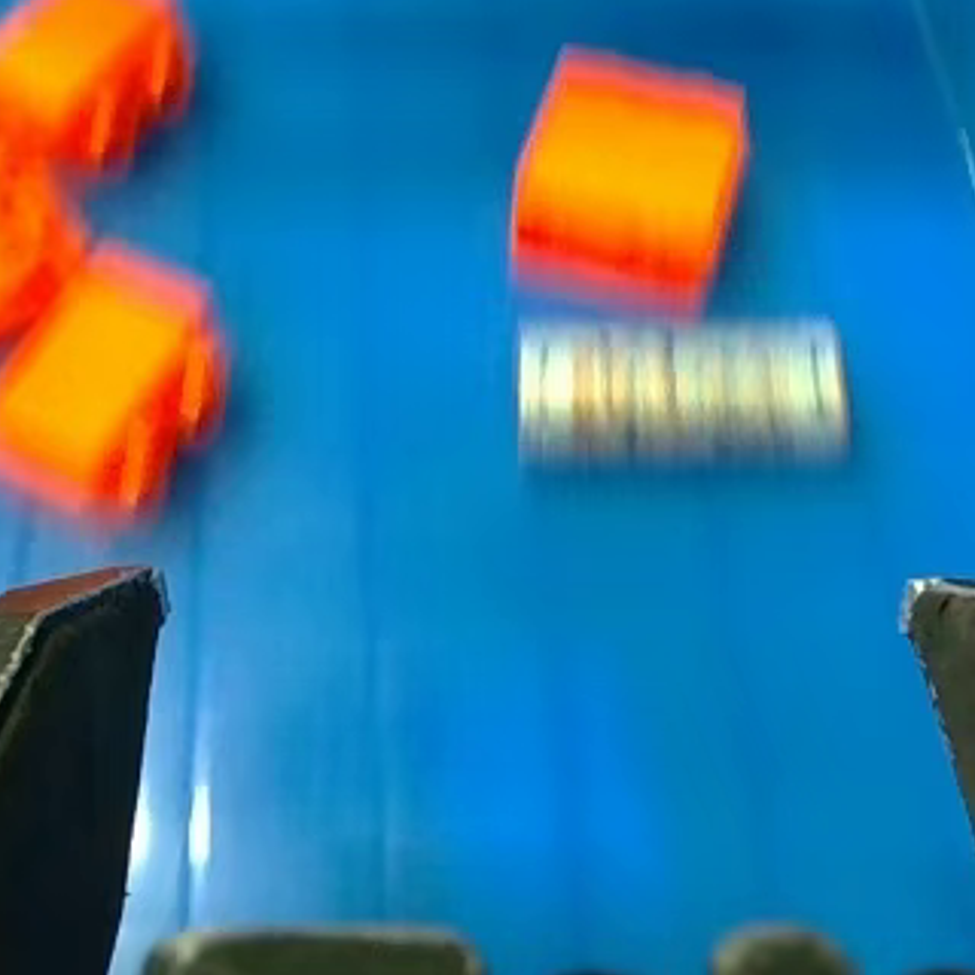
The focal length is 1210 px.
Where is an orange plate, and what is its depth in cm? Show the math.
Location: (629, 178)
Edges: (599, 292), (655, 70)
Size in pixels = sqrt((655 - 599)^2 + (292 - 70)^2) = 229 px
True size: about 3.6 cm
Distance from the camera = focal length * true size / size in pixels = 1210 * 3.6 / 229 = 19.0 cm
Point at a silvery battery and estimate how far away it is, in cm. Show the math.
Location: (751, 391)
Edges: (519, 390), (845, 390)
Size in pixels = 845 - 519 = 326 px
True size: about 4.6 cm
Distance from the camera = focal length * true size / size in pixels = 1210 * 4.6 / 326 = 17.1 cm
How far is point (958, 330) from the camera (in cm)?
18.2
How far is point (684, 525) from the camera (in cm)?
16.6
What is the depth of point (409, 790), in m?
0.153
